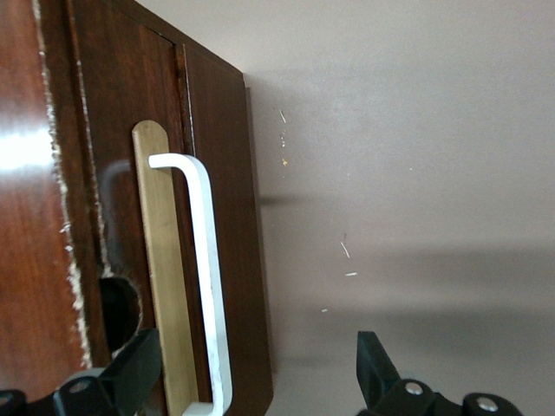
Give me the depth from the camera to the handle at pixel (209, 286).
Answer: Roughly 18.7 cm.
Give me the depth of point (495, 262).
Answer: Roughly 28.2 cm.
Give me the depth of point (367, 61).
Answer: Roughly 29.5 cm.
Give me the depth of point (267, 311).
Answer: Roughly 35.4 cm.
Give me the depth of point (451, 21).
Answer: Roughly 27.1 cm.
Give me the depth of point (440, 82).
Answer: Roughly 27.9 cm.
